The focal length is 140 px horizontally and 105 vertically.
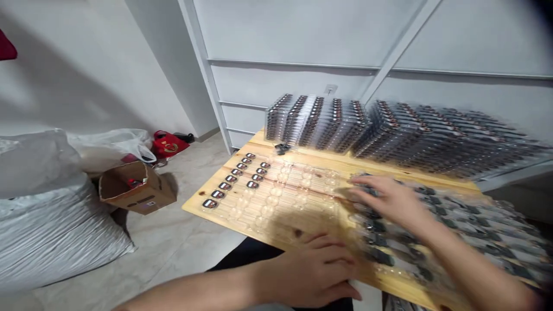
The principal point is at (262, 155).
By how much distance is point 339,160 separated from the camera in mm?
515

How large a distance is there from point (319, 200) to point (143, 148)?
1.541 meters

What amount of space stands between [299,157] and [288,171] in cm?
10.1

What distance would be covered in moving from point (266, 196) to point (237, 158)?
0.208 metres

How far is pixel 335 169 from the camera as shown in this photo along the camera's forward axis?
47.3 centimetres

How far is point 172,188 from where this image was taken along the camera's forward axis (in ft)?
3.788

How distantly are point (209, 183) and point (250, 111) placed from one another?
1000 millimetres

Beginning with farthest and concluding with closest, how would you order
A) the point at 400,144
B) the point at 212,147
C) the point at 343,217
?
the point at 212,147, the point at 400,144, the point at 343,217

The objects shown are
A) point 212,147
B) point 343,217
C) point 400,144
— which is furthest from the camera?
point 212,147

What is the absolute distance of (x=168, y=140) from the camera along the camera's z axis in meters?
1.452

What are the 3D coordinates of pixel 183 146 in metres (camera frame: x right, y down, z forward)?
(-0.938, -0.147, 1.630)

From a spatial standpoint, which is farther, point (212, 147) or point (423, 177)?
point (212, 147)

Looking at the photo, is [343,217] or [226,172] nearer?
[343,217]

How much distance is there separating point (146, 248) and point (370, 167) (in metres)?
1.417

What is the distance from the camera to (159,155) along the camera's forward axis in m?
1.507

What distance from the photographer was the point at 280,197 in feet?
1.261

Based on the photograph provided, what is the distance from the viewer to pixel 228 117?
1.167 metres

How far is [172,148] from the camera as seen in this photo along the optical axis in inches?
59.35

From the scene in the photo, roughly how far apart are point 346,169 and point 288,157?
202mm

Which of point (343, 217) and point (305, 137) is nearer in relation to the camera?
point (343, 217)

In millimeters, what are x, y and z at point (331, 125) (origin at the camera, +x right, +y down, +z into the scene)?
(228, -132, 458)

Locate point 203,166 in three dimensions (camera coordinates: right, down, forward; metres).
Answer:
(-0.692, 0.170, 1.592)

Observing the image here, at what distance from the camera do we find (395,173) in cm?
47.4
